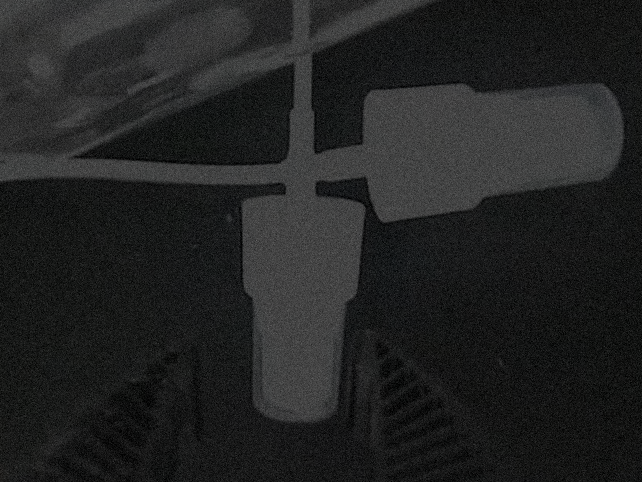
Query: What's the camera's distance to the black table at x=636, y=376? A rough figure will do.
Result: 17 centimeters
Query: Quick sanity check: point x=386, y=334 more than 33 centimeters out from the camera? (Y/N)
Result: N
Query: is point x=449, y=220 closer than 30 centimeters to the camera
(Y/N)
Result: Y
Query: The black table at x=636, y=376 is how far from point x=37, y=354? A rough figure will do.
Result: 14 centimeters
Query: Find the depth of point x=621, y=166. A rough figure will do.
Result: 15 centimeters
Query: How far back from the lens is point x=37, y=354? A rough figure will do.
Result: 16 centimeters
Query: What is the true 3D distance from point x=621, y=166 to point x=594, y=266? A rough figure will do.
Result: 2 centimeters
